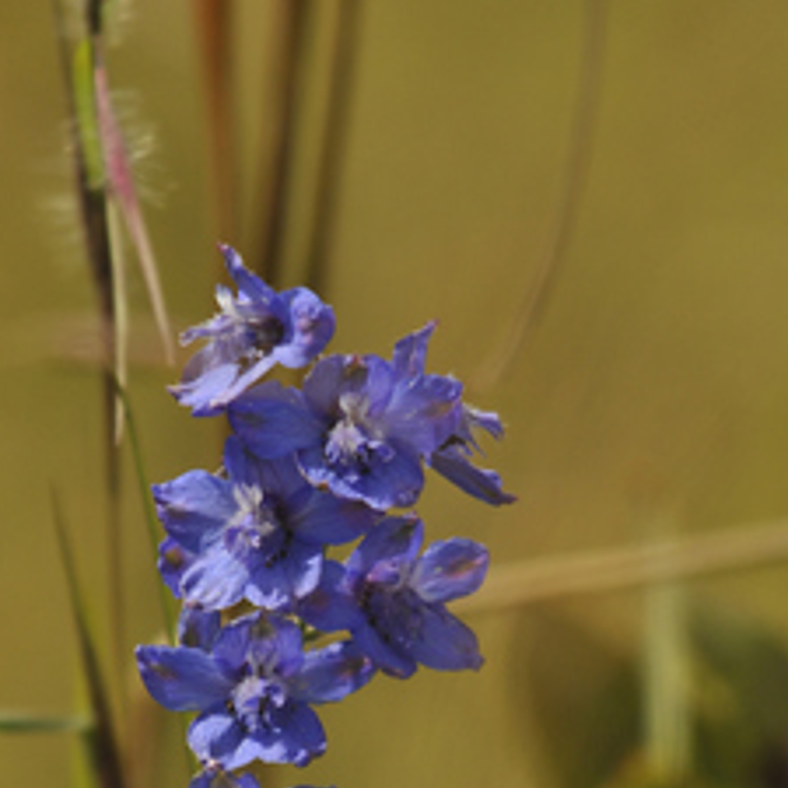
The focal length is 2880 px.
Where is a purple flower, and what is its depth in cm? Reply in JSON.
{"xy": [253, 691], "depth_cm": 28.0}
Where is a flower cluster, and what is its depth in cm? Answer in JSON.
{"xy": [295, 579], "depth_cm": 28.2}
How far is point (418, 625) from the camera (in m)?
0.289
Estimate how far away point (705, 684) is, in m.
0.495
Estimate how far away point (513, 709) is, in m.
0.494
